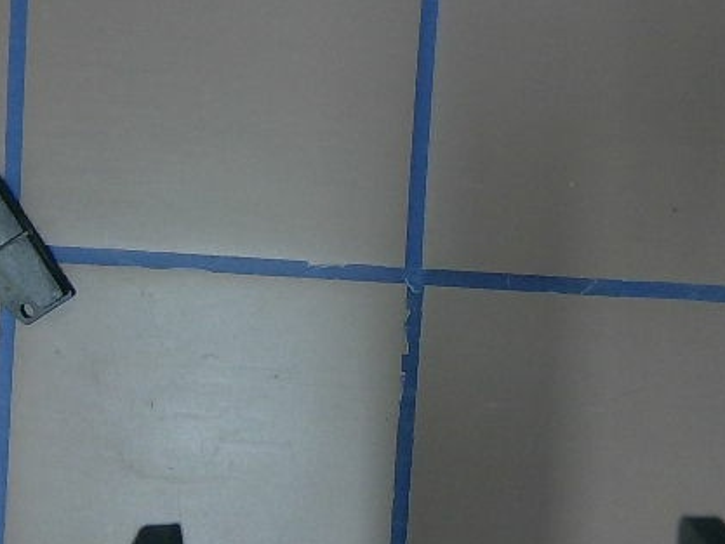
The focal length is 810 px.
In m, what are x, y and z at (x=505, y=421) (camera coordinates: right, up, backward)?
(0.085, -0.089, -0.485)

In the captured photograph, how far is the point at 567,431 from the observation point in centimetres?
48.5

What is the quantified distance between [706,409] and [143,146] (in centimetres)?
36.9

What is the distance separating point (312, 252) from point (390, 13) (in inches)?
5.84

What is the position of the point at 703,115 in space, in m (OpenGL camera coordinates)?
(0.201, 0.092, -0.472)

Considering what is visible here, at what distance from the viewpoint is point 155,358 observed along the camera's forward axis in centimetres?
48.3

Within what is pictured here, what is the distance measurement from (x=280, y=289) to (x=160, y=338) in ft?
0.253

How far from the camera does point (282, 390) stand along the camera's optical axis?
0.484 m

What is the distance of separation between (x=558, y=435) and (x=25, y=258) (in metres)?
0.331

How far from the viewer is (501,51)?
1.543 ft

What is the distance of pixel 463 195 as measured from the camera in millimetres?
476

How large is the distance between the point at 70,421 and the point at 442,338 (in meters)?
0.228

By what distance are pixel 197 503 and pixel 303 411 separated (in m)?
0.085

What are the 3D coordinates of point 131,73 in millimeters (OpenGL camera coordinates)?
(-136, 117, -472)

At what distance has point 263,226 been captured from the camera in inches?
18.80

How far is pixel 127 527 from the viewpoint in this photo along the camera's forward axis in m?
0.490

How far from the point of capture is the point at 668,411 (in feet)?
1.587

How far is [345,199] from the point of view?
476 mm
